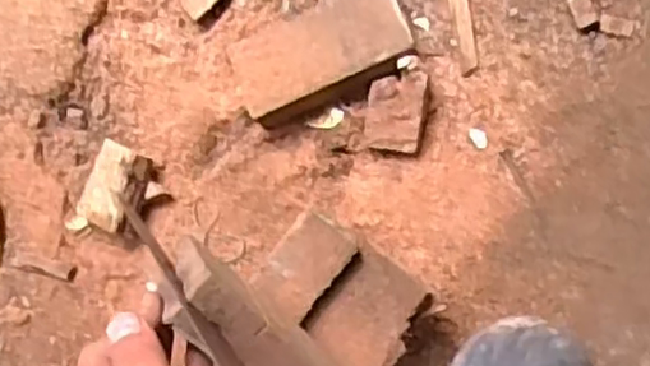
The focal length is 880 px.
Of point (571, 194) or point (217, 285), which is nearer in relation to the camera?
point (217, 285)

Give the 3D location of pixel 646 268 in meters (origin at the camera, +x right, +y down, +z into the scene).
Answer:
(0.219, 0.058, 0.586)

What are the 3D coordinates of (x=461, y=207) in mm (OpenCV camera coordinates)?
(94, 17, 598)

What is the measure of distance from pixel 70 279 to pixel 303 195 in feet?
0.57

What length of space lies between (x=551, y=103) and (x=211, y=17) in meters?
0.24

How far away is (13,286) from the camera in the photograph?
2.061 ft

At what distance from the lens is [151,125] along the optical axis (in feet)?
2.09

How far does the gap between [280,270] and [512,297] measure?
17.6cm

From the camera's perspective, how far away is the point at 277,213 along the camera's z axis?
0.63m

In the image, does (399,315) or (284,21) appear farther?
(284,21)

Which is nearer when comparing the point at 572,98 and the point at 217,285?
the point at 217,285

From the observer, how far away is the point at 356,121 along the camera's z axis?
0.61 meters

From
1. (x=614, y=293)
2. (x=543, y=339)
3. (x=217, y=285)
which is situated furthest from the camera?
(x=614, y=293)

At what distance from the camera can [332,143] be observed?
2.031 ft

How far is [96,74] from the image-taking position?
63.0 centimetres

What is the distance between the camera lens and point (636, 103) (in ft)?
1.93

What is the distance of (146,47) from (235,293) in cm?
27.4

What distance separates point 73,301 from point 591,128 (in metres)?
0.38

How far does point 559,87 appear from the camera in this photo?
1.948 feet

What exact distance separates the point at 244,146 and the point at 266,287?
14.7 cm

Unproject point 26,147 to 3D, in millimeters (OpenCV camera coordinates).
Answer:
(-209, -24, 629)

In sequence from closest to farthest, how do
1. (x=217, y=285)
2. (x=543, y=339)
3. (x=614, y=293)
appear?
(x=217, y=285) → (x=543, y=339) → (x=614, y=293)

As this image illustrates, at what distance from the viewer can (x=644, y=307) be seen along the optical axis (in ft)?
1.92
